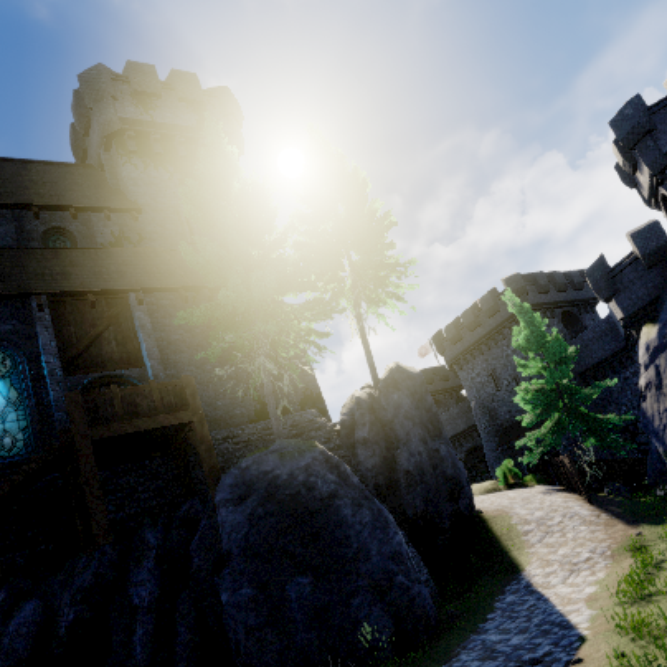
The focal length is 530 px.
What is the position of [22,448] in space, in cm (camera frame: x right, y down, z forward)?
(-919, 347, 1631)

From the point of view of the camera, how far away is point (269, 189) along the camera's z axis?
2026 centimetres

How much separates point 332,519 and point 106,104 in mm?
23450

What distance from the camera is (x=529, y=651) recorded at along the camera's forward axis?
30.9 ft

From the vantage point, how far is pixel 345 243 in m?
22.6

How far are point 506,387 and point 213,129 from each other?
32.3m

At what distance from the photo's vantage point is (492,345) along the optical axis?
44.8m

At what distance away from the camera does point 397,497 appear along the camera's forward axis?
1914 centimetres

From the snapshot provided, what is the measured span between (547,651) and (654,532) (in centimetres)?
772

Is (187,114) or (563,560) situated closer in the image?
(563,560)

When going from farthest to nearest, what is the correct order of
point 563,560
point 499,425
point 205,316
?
point 499,425 > point 205,316 > point 563,560

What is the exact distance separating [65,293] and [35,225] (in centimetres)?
650

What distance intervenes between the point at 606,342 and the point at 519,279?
8.40 meters

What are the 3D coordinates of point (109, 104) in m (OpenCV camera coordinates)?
(-10.60, -10.84, 27.25)

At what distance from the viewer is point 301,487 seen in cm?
1386

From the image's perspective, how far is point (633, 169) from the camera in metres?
27.9

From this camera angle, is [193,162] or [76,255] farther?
[193,162]

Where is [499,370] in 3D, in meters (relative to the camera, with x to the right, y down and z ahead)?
(14.37, 3.27, 44.43)

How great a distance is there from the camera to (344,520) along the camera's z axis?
1386cm

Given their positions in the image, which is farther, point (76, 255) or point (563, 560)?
point (76, 255)

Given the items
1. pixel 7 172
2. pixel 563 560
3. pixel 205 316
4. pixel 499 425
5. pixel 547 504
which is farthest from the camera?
pixel 499 425

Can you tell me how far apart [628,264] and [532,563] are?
54.9 ft

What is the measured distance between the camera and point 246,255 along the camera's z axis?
702 inches
